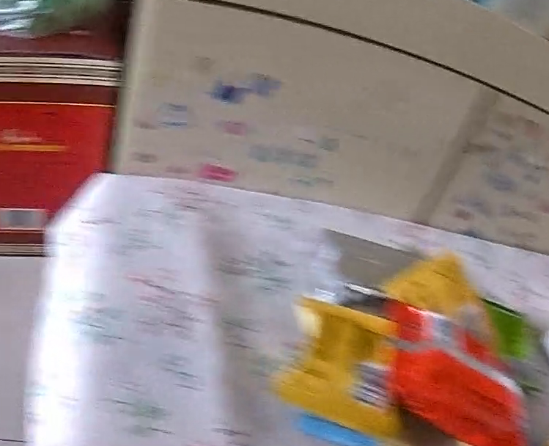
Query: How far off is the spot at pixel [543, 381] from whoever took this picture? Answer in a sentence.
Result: From where the picture was taken, the spot at pixel [543, 381] is about 14.6 in away.
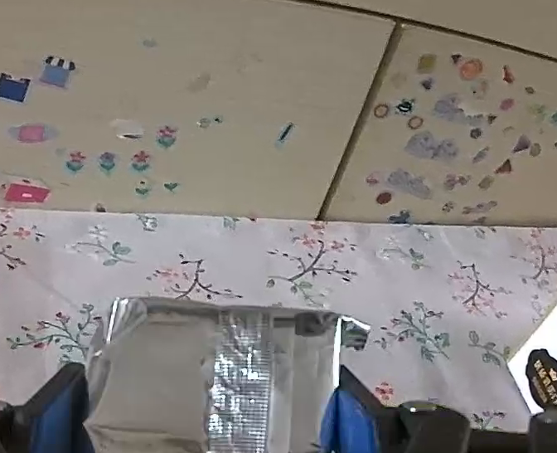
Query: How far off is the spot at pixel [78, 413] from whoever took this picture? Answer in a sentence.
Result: From where the picture was taken, the spot at pixel [78, 413] is about 4.6 in away.
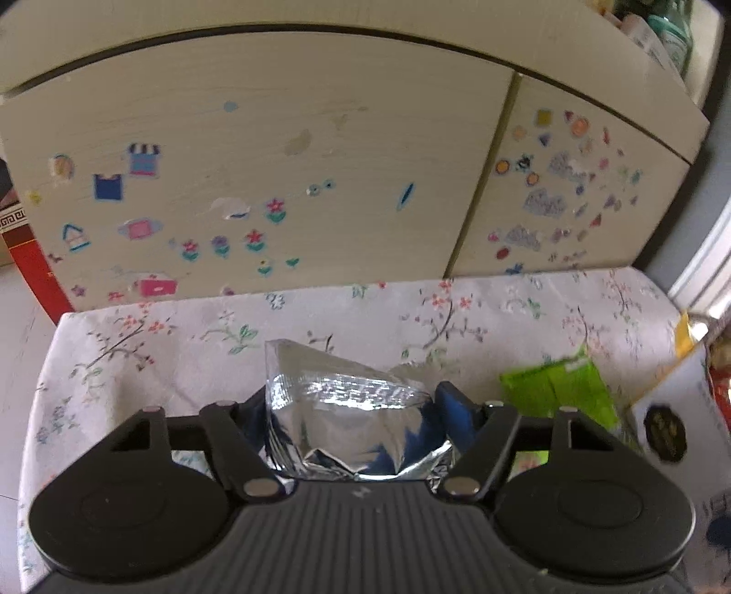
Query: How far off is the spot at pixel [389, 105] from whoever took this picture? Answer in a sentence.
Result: From where the picture was taken, the spot at pixel [389, 105] is about 5.2 in away.
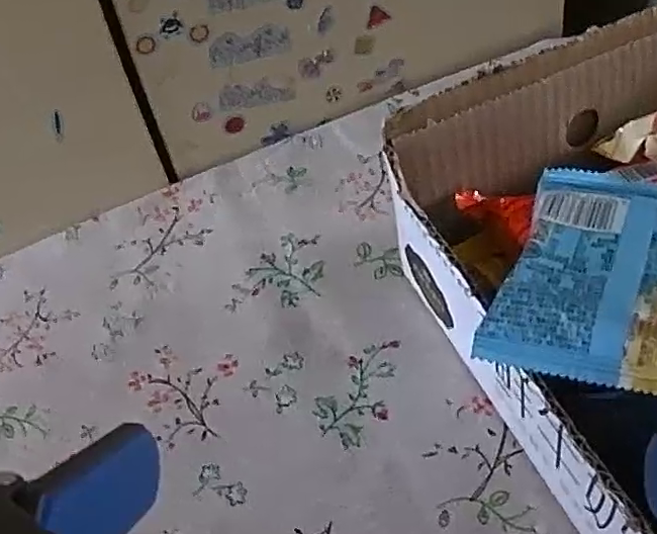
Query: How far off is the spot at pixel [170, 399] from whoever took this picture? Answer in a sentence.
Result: From where the picture was taken, the spot at pixel [170, 399] is about 12.5 in away.
